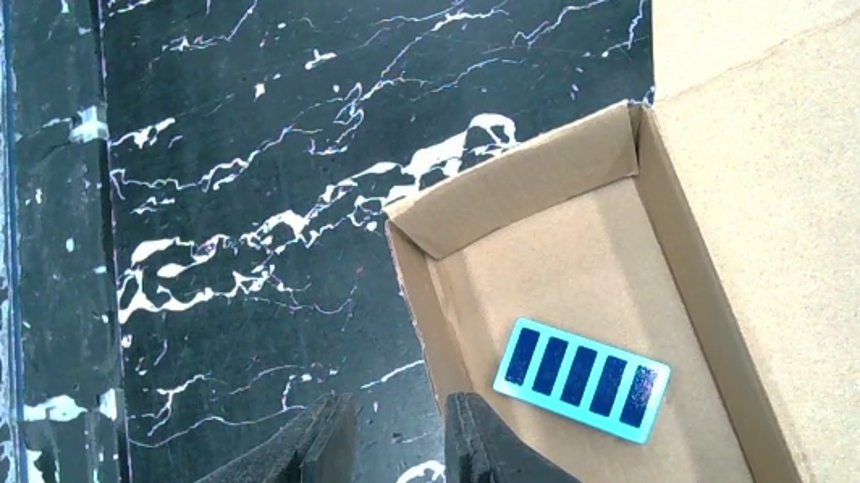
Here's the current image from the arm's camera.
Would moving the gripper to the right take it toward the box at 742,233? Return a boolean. True
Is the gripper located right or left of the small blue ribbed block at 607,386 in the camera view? Left
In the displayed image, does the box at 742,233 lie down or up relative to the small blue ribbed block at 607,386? Up
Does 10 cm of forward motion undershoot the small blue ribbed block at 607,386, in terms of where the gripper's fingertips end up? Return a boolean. False
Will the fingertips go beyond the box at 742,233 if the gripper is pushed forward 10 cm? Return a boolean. True
